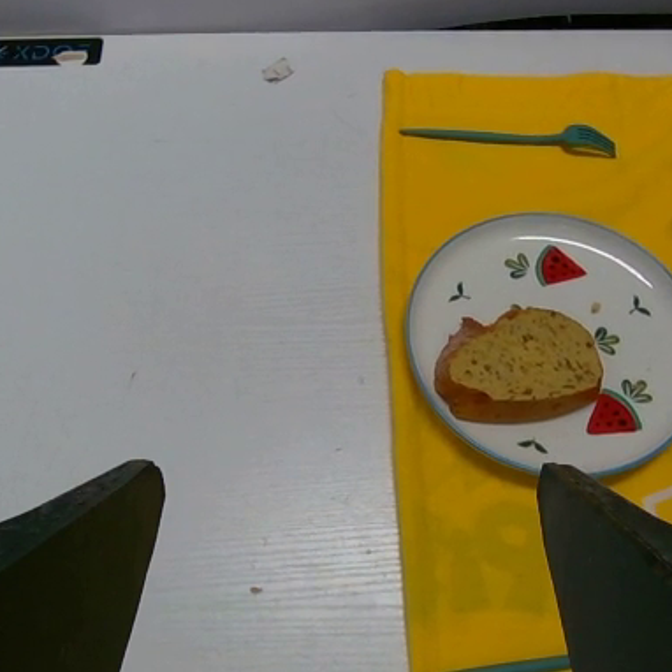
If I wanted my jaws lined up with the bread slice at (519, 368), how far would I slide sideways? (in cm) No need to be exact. Relative to the jaws, the side-to-side position of the bread slice at (519, 368) is 10 centimeters to the right.
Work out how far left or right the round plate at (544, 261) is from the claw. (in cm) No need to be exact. I need to move sideways to line up with the round plate at (544, 261), and the move is 13 centimeters to the right.
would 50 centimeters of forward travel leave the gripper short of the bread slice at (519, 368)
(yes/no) no
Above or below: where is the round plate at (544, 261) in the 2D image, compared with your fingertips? In the 2D image, the round plate at (544, 261) is above the fingertips.
